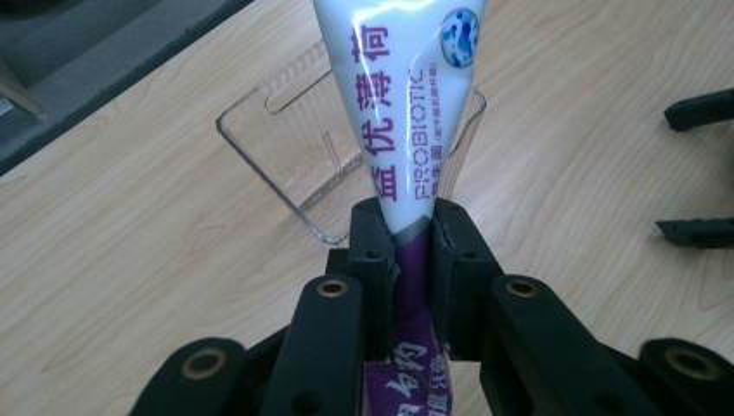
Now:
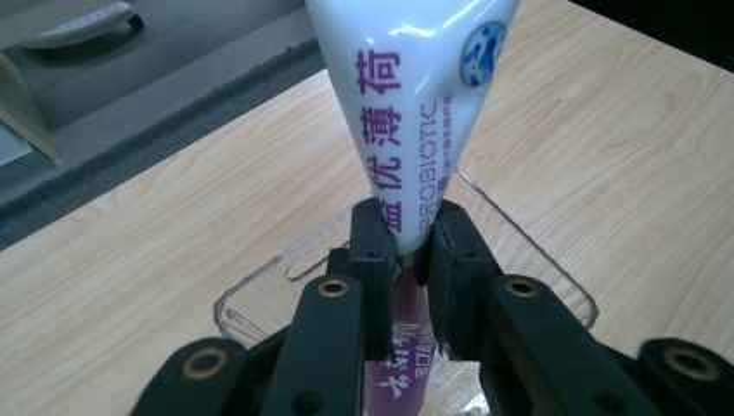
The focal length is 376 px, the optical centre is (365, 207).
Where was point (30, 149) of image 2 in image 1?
[11, 106]
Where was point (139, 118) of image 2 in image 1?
[115, 66]
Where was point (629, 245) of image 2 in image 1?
[551, 100]
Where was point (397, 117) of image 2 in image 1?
moved
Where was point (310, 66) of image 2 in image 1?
out of view
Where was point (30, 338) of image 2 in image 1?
[70, 218]
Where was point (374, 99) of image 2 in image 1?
moved
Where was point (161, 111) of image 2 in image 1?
[136, 57]
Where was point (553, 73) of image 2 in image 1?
out of view
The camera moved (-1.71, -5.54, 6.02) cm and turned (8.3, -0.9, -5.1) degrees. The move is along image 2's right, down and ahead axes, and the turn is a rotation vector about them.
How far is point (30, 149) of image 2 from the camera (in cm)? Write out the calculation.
In image 1: (11, 106)
Lens distortion: small
With the camera's turn undone = (11, 106) rotated by (-8.3, 0.9, 5.1) degrees = (41, 134)
Disparity in y = 134 - 149 = -15 px
Pixels from centre = 134 - 207 = -73 px
Depth = (focal length · move down - pixels from centre · move ahead) / disparity = (376 · (-5.54) - (-73) · 6.02) / (-15) = (-2083.04 - (-439.46)) / (-15) = -1643.58 / (-15) = 109.6 cm
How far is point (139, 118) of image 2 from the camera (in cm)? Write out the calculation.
In image 1: (115, 66)
Lens distortion: small
With the camera's turn undone = (115, 66) rotated by (-8.3, 0.9, 5.1) degrees = (145, 106)
Disparity in y = 106 - 118 = -12 px
Pixels from centre = 106 - 207 = -101 px
Depth = (focal length · move down - pixels from centre · move ahead) / disparity = (376 · (-5.54) - (-101) · 6.02) / (-12) = (-2083.04 - (-608.02)) / (-12) = -1475.02 / (-12) = 122.9 cm
